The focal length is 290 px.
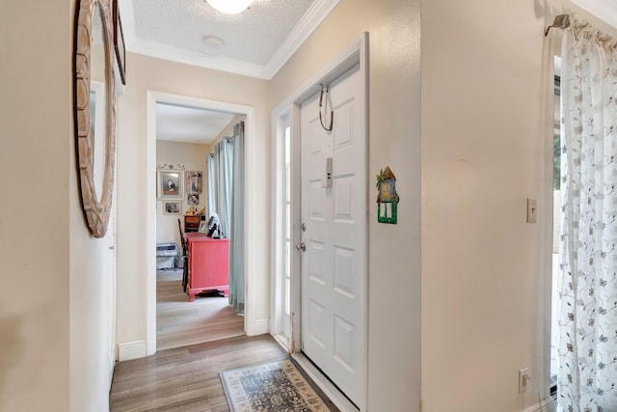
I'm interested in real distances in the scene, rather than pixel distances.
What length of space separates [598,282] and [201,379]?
2.56 m

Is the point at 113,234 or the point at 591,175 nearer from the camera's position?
the point at 591,175

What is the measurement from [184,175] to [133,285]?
4.32 m

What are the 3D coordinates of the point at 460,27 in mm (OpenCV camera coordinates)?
(696, -817, 1327)

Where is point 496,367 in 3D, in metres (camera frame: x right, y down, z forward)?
(0.94, 0.80, 1.45)

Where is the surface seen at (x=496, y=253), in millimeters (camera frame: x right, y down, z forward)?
(936, 236, 1445)

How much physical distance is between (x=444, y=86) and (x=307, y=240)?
1453 mm

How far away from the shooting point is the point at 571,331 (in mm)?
1556

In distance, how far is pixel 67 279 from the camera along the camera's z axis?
0.71 metres

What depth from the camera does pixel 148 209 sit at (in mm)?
2404

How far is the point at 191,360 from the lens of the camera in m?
2.31

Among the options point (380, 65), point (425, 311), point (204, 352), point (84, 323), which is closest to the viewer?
point (84, 323)

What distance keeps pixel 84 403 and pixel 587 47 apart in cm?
281

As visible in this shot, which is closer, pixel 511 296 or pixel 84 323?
pixel 84 323

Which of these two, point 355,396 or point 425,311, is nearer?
point 425,311

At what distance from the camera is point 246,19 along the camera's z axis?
6.87ft

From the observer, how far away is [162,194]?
608cm

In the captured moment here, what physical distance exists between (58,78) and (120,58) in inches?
55.6

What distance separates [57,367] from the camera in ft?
2.26

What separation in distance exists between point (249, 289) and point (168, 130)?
3.90 meters

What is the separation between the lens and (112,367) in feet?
6.79

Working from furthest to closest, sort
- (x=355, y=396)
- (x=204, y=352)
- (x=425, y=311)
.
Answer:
(x=204, y=352) > (x=355, y=396) > (x=425, y=311)

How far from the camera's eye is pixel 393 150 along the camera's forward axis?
53.9 inches
